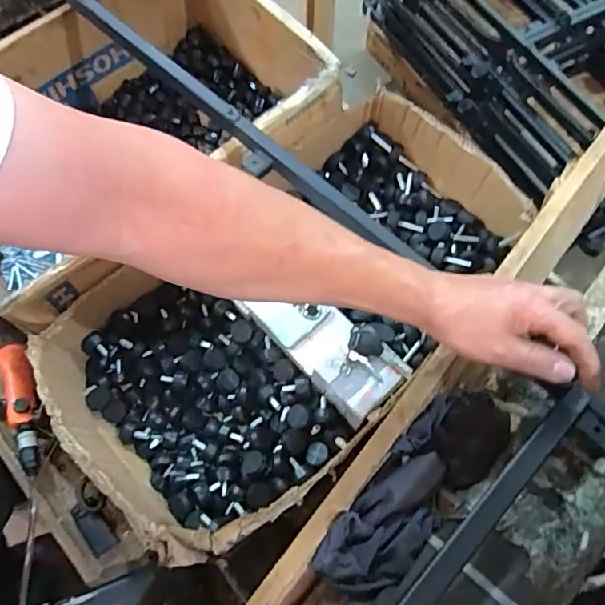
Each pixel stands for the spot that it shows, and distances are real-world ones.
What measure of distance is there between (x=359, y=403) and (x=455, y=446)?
0.117m

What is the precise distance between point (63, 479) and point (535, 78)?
4.459ft

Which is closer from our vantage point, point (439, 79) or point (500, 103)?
point (500, 103)

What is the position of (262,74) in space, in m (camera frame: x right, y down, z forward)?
(-0.064, -0.366, 0.829)

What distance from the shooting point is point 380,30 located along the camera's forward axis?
5.530 feet

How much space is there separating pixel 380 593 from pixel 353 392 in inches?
7.70

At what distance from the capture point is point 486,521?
44.6 centimetres

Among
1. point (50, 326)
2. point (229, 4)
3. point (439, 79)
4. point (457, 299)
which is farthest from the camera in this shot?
point (439, 79)

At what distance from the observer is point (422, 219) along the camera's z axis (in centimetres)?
74.4

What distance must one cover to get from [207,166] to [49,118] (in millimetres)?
99

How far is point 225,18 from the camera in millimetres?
810

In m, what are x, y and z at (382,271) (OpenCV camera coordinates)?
(0.064, -0.024, 0.410)

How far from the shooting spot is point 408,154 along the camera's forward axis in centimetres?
76.1

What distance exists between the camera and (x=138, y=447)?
0.631 metres

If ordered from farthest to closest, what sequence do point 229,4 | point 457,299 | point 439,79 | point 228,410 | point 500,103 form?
point 439,79, point 500,103, point 229,4, point 228,410, point 457,299

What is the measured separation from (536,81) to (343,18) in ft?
2.441

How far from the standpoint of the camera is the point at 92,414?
24.96 inches

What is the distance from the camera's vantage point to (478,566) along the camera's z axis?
44.0cm

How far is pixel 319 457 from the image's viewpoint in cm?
60.3

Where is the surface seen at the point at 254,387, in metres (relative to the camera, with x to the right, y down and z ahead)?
(-0.060, 0.107, 0.647)

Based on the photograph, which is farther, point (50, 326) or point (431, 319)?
point (50, 326)

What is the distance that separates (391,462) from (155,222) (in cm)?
30.9

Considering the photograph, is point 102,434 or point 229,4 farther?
point 229,4
